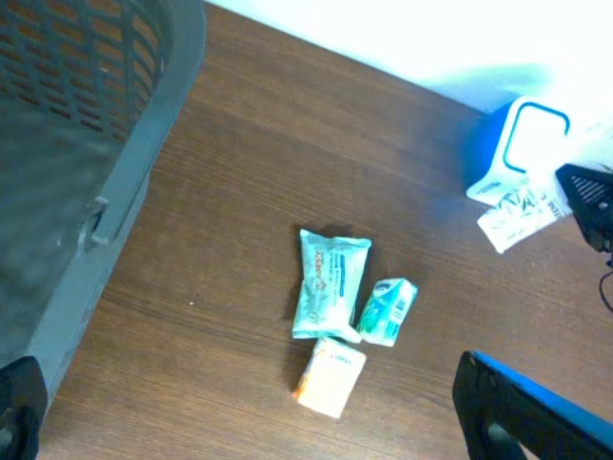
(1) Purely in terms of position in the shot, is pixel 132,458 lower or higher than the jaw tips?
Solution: lower
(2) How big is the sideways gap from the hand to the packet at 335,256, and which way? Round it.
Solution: 10 centimetres right
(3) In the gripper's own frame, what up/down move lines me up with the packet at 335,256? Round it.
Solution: 17 centimetres down
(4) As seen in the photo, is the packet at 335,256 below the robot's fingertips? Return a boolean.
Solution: false
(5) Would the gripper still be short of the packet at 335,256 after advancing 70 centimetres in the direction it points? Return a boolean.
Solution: false
